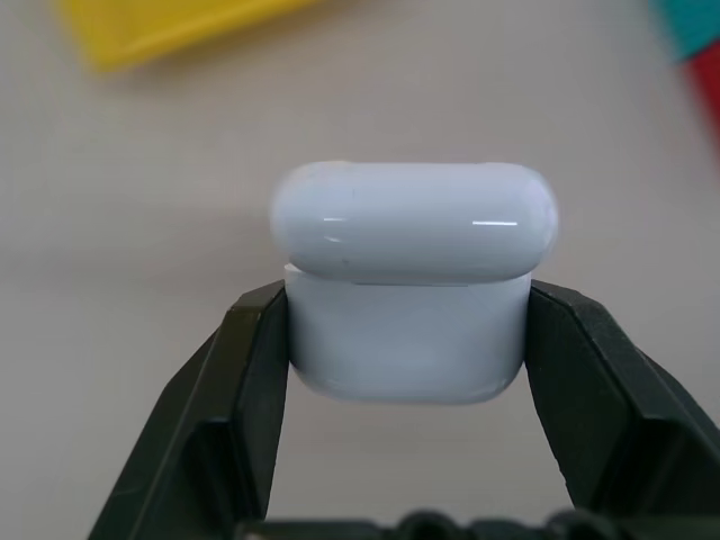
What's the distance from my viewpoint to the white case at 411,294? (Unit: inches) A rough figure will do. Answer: 3 in
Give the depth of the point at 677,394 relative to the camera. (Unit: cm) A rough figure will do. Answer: 6 cm
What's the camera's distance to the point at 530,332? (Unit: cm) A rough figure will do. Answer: 9 cm
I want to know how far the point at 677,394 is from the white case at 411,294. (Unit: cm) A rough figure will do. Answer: 4 cm
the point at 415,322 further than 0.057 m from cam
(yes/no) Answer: yes
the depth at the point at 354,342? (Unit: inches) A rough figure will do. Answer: 3 in
